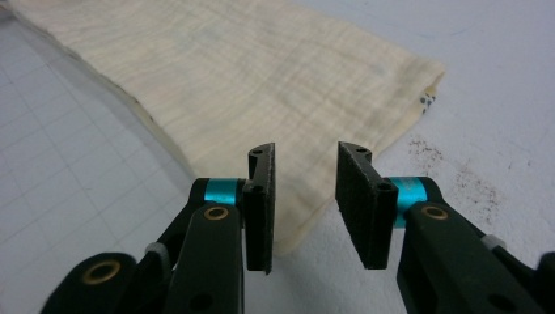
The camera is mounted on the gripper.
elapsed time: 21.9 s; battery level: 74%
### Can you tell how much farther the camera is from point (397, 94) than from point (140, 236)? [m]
0.02

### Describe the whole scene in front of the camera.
A cream-coloured cloth lies on a pale surface, with one corner pointing toward an open black gripper with bright blue bands. Thin grid lines mark the surface on the left, and a scatter of small brown specks lies to the right of the cloth.

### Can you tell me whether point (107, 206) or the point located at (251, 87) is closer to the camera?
point (107, 206)

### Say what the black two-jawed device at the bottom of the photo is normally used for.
Gripping and picking up objects

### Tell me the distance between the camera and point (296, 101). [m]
0.17

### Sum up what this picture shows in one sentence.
The two jaws of a black gripper are open above the corner of a cream cloth lying on a light surface.

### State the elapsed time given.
21.9 s

